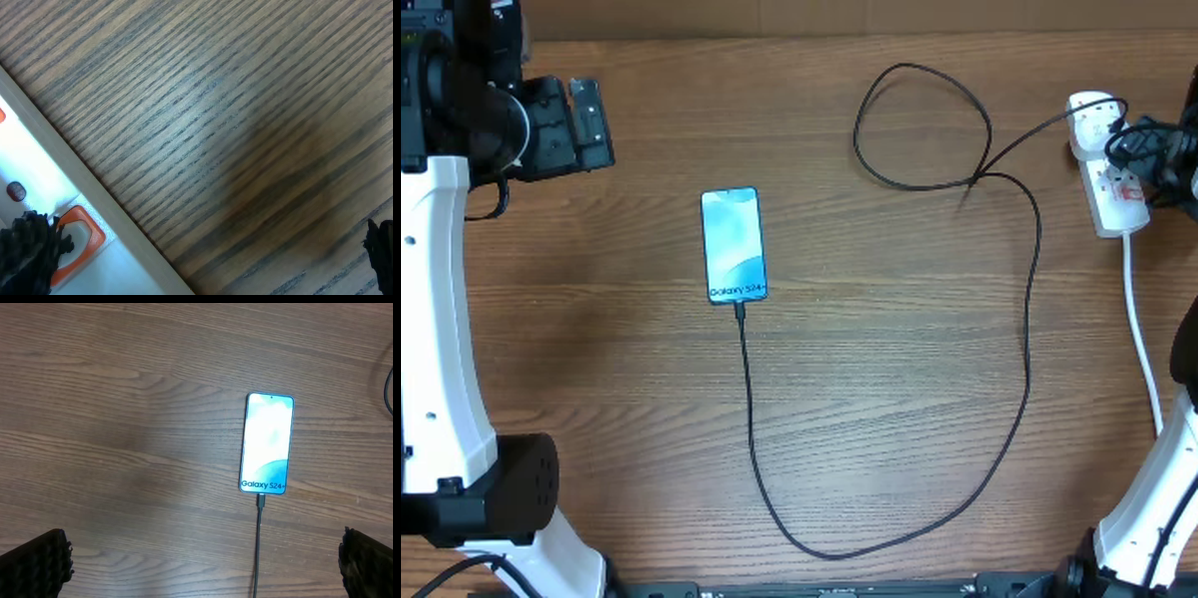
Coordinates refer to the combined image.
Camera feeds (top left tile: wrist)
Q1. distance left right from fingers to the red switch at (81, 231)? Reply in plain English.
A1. Probably 0.046 metres left.

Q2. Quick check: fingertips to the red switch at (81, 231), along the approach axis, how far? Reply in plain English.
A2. 0.010 metres along the approach axis.

